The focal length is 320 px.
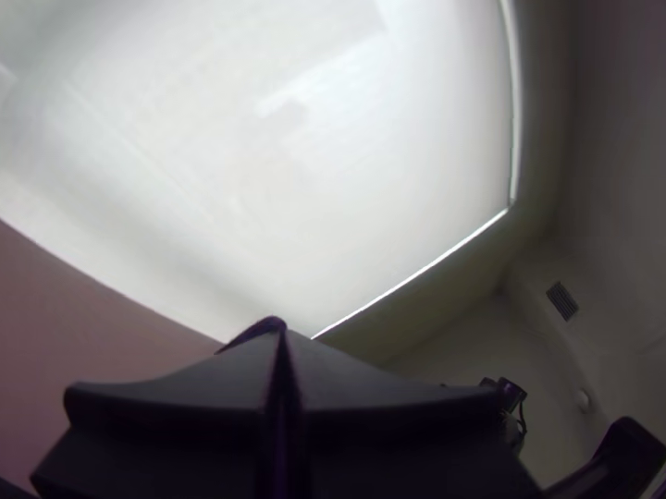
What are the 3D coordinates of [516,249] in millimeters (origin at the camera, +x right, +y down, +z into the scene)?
(1107, -2, 1686)

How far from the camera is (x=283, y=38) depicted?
0.509 m

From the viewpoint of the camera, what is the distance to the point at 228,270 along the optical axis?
0.862 metres

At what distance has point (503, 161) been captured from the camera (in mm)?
1073

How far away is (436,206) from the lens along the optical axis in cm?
108.8

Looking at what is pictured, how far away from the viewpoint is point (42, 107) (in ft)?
1.142

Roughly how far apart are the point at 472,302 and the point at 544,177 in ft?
3.174

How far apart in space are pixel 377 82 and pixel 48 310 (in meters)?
0.821

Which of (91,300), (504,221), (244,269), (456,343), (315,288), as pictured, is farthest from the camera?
(456,343)

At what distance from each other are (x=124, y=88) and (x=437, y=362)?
2160 mm

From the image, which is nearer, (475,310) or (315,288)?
(315,288)

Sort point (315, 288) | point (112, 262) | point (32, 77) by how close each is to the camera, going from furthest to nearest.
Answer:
1. point (315, 288)
2. point (112, 262)
3. point (32, 77)

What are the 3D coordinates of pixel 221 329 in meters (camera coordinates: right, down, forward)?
(-0.383, 0.281, 1.041)

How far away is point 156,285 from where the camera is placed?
0.770 meters

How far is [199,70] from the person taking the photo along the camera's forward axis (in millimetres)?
480

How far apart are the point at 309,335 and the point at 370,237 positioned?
549 millimetres

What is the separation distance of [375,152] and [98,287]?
2.421 ft

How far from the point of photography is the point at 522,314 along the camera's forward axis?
1879 mm

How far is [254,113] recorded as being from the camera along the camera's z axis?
59.6 cm

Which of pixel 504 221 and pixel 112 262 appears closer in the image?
pixel 112 262

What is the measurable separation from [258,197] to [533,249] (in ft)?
5.840

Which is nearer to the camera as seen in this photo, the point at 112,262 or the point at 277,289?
the point at 112,262

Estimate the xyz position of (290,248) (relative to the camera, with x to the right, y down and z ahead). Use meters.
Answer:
(-0.121, -0.004, 0.915)
